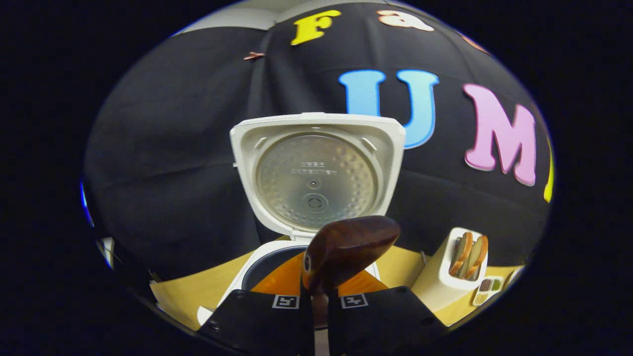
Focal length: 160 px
1. Tell me if the surface at (x=403, y=176) is farther away than the surface at (x=308, y=196).
yep
2. What's the distance to the surface at (x=355, y=103) from the camera position?
approximately 43.5 cm
3. Q: distance between the surface at (x=403, y=176) and the surface at (x=194, y=136)?
approximately 91.7 cm
